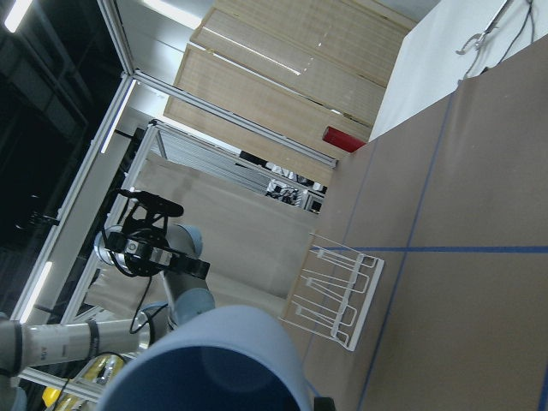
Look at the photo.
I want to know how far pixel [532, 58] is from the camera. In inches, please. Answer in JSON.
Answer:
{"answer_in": 26.6}
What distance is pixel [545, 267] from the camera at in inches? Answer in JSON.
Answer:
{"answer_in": 19.6}
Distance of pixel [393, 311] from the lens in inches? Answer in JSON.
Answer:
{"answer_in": 30.6}
